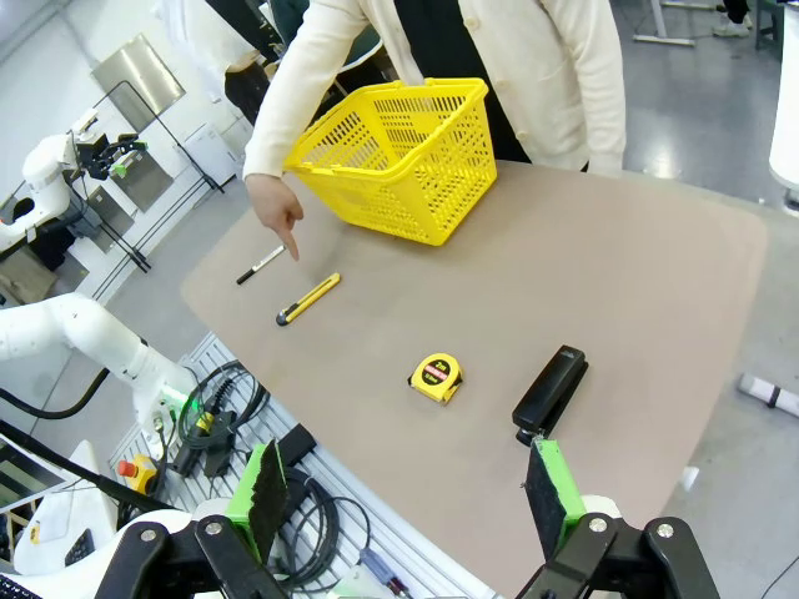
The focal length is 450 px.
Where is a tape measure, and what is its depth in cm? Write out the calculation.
Location: (437, 377)
Edges: (425, 394), (451, 357)
Size in the image = √((451 − 425)² + (394 − 357)²) = 45 px
Physical size ≈ 5.9 cm
Depth = focal length × physical size / size in the image = 450 × 5.9 / 45 = 59.0 cm
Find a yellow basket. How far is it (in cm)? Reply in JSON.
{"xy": [412, 155], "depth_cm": 59.2}
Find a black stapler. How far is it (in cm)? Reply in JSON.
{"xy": [537, 414], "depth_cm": 44.9}
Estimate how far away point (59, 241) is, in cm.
325.6
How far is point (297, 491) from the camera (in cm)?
73.8
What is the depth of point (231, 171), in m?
4.291
